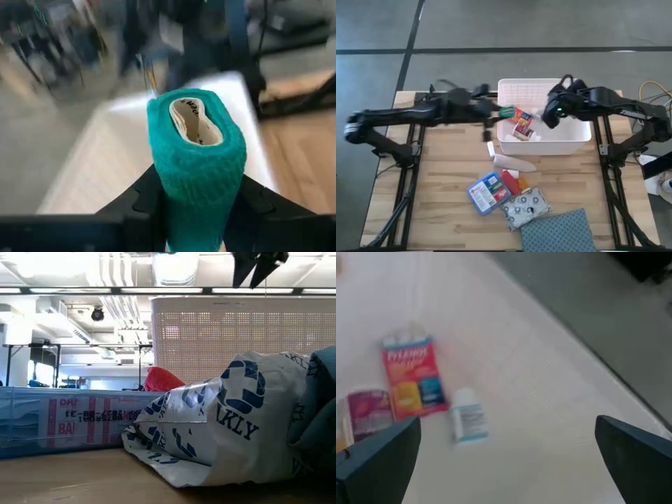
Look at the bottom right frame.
Q: How much do the fingers need to go left or right to get in line with the small white bottle located at x=470, y=421 (metres)?
A: Left: 0.045 metres
Q: What distance along the pointing axis separates the jaws from the small white bottle located at x=470, y=421 (metres)?
A: 0.260 metres
